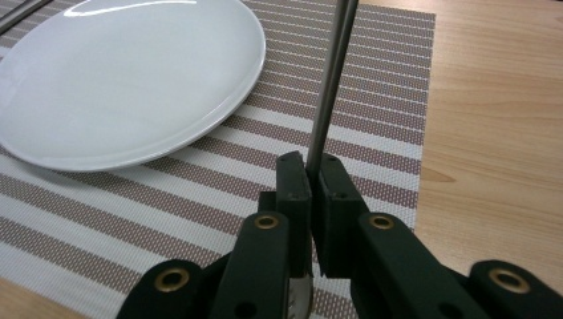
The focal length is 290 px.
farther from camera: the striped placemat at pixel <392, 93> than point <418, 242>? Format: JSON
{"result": true}
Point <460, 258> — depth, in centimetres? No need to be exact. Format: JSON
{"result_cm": 15}
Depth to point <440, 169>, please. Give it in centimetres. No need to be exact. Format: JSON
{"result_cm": 17}
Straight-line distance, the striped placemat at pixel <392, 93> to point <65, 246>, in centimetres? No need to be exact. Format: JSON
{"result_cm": 23}
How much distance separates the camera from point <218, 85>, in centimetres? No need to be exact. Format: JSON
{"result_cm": 21}
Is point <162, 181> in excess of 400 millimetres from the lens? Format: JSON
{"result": false}
